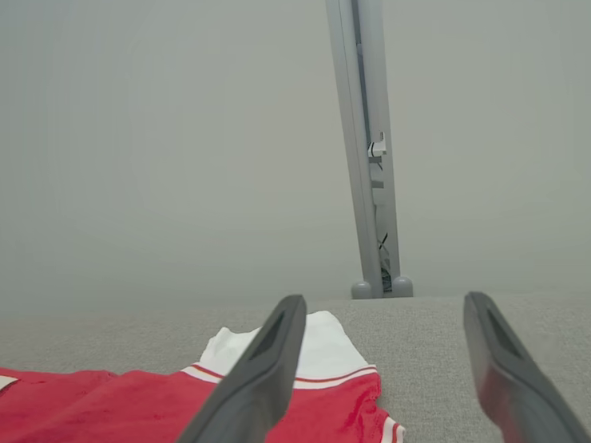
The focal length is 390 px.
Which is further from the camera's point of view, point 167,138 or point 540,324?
point 167,138

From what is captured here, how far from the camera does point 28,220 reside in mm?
836

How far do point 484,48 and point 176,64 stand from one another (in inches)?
18.38

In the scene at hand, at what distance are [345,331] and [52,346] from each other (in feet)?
1.019

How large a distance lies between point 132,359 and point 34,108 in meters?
0.554

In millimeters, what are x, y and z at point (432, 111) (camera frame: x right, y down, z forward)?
(212, -173, 608)

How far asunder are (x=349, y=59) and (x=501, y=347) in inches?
24.05

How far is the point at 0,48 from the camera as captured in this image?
742 mm

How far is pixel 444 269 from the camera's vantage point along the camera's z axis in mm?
681

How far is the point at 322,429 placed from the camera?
24.6 cm

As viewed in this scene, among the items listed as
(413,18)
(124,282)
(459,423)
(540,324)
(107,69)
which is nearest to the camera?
(459,423)

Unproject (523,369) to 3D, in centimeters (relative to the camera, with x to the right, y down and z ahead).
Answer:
(4.5, 2.9, 6.9)

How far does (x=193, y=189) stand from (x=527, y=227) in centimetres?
58.0

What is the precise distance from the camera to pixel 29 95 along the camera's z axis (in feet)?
2.482

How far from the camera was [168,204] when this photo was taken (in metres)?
0.764

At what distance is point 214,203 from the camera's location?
2.436 ft

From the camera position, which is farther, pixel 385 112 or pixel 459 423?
pixel 385 112

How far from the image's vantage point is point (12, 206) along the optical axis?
2.734 ft

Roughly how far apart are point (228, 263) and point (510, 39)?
59.6 cm

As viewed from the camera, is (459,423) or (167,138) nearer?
(459,423)

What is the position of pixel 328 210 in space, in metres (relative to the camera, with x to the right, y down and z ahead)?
(0.058, -0.019, 0.698)

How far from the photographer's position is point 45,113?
2.496 ft

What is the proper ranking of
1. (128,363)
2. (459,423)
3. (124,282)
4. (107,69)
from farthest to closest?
(124,282) > (107,69) > (128,363) > (459,423)
